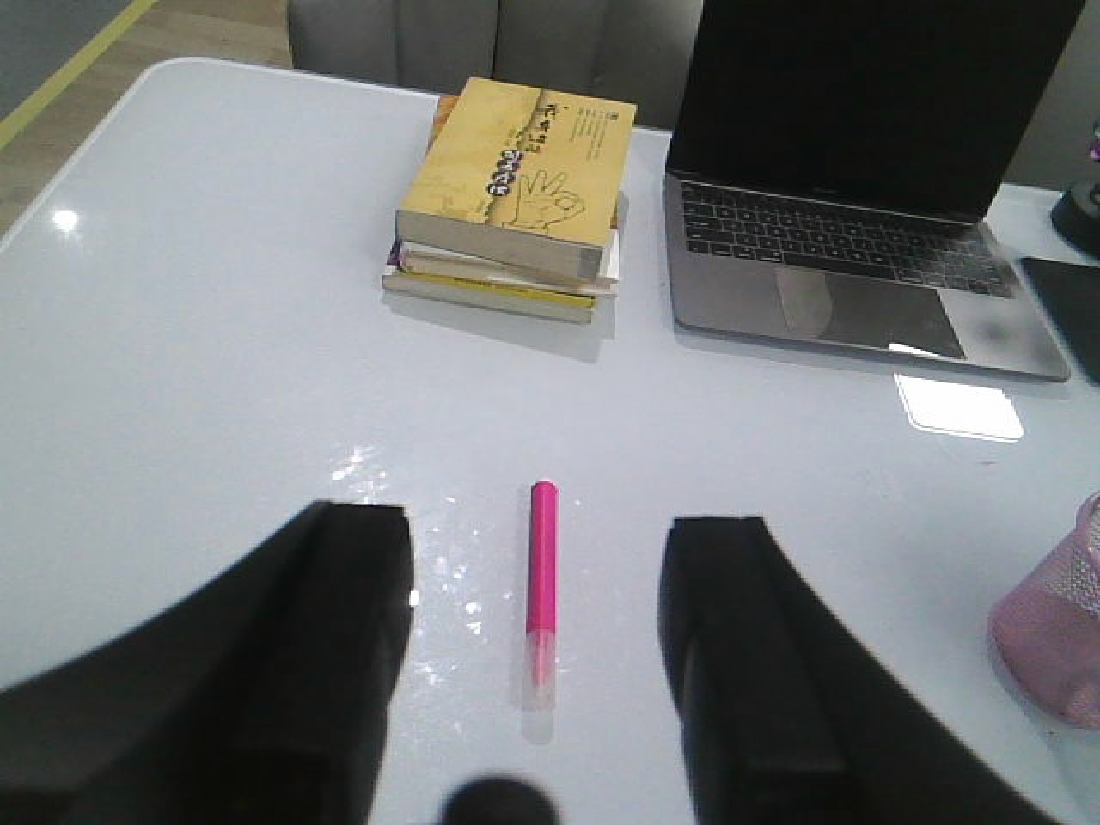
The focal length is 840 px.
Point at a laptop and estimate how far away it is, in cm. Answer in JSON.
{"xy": [849, 129], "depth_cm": 73.5}
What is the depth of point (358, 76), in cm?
99.0
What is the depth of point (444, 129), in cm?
65.1
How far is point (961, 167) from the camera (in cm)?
75.3
